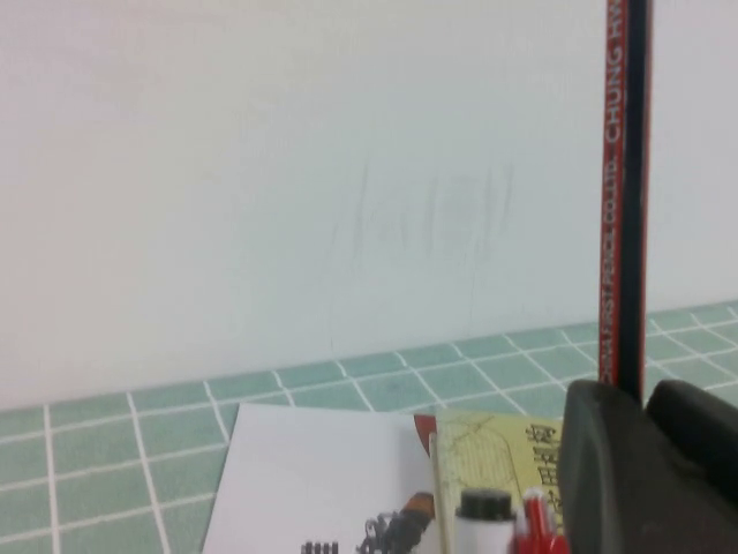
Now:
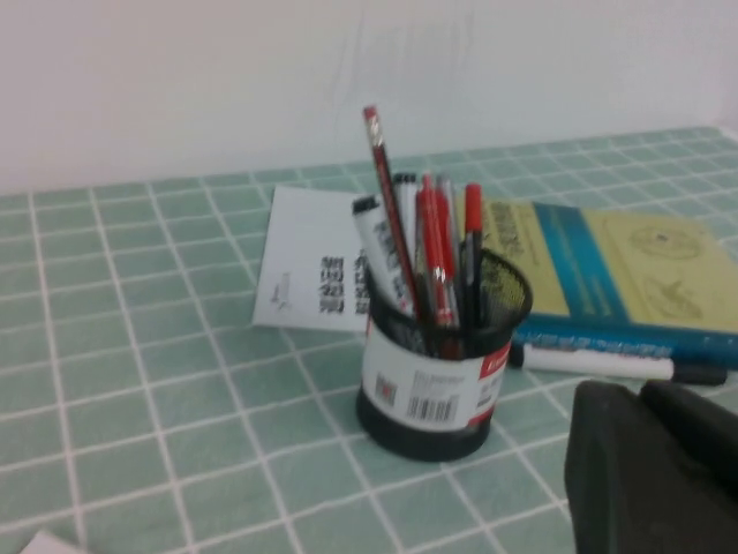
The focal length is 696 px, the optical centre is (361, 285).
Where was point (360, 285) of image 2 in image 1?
out of view
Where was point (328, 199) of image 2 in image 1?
[316, 423]
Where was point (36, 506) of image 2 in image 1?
out of view
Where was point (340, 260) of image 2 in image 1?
[336, 548]
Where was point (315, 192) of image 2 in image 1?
[298, 411]
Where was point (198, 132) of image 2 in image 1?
[123, 333]
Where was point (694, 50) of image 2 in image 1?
out of view
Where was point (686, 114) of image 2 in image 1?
out of view
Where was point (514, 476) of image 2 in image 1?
out of view
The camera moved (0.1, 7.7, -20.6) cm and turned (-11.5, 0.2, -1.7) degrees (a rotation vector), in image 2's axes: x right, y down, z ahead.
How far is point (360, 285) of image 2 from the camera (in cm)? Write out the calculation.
Same point in image 1: out of view, so can't triangulate
Depth ≈ 53.7 cm
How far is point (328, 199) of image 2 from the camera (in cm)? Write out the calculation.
Same point in image 1: (316, 423)
Lens distortion: small
Without the rotation = (316, 423) rotated by (11.5, -0.2, 1.7) degrees = (312, 280)
Disparity in y = 280 − 199 = 81 px
Pixels from centre = 280 − 285 = -5 px
Depth = (focal length × move down − pixels from centre × move ahead) / disparity = (696 × 7.7 − (-5) × (-20.6)) / 81 = (5359.2 − 103) / 81 = 5256.2 / 81 = 64.9 cm
